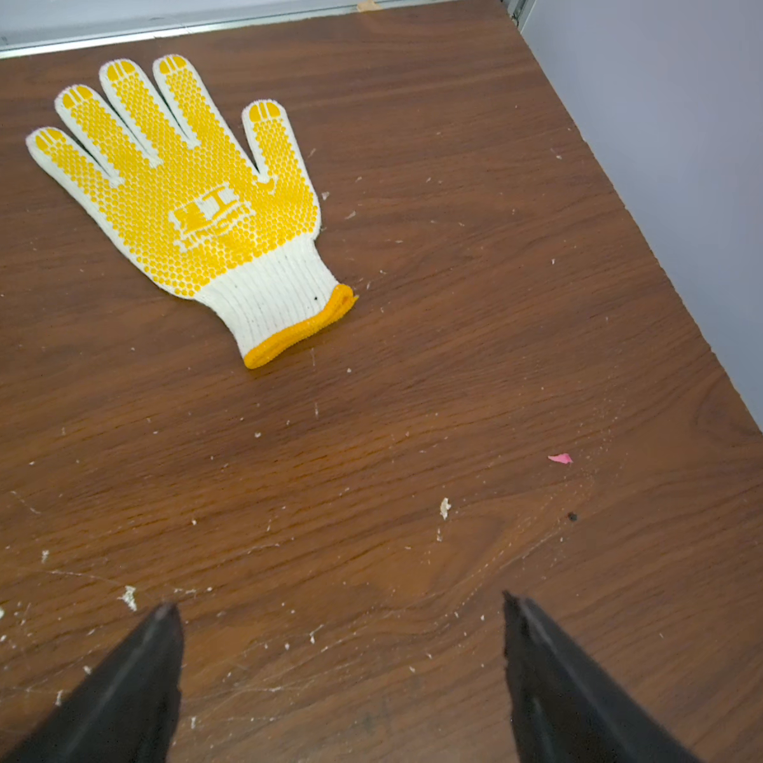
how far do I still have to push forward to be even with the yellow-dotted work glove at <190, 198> The remaining forward travel before the fingers are even with the yellow-dotted work glove at <190, 198> is 22.7 cm.
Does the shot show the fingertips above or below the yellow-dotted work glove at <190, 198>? The fingertips appear below the yellow-dotted work glove at <190, 198> in the shot.
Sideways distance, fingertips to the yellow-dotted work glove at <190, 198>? The off-center distance of the yellow-dotted work glove at <190, 198> from the gripper centerline is 9.1 cm to the left.
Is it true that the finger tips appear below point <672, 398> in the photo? Yes.
